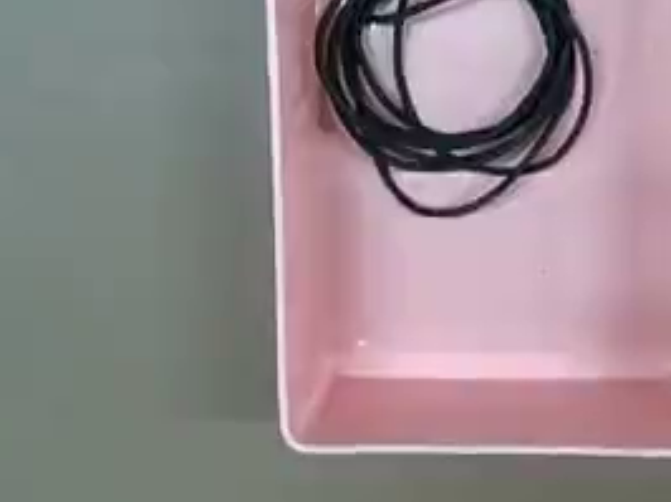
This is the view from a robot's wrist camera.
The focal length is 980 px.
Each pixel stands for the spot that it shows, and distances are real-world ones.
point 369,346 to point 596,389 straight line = 6 in
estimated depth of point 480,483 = 25 in
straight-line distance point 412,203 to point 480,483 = 7 in
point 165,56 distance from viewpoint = 24 in
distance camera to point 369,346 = 24 in
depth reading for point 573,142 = 23 in
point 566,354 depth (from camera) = 24 in
